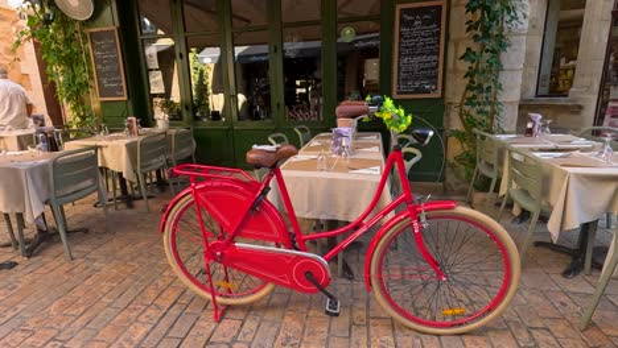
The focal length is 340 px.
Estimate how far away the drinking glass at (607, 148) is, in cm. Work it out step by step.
Endpoints: (607, 135), (611, 165)
Actual span ~ 21.8 cm
Span in the image = sqrt((611 - 607)**2 + (165 - 135)**2) = 30 px
Distance = focal length * actual span / span in the image = 340 * 21.8 / 30 = 247.1 cm
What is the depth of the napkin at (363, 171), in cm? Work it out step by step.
Endpoints: (349, 170), (381, 170)
Actual span ~ 20.3 cm
Span in the image = 381 - 349 = 32 px
Distance = focal length * actual span / span in the image = 340 * 20.3 / 32 = 215.7 cm
